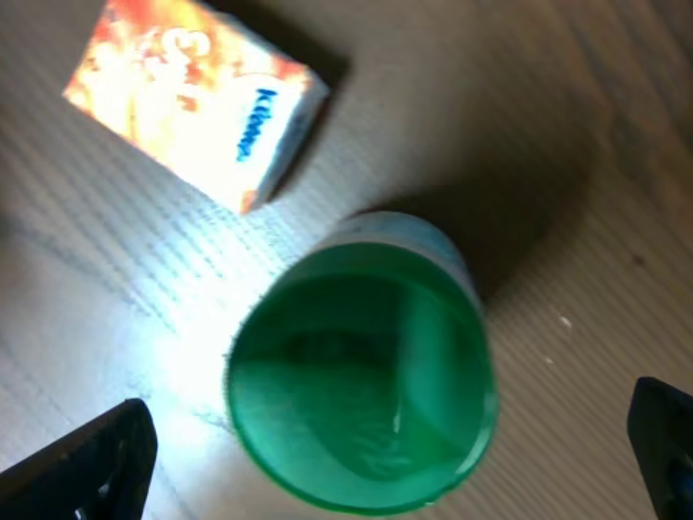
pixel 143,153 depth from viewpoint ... 20 centimetres
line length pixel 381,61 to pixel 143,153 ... 10 centimetres
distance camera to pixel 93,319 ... 22 centimetres
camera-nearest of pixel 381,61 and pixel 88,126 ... Pixel 381,61
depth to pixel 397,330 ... 11 centimetres
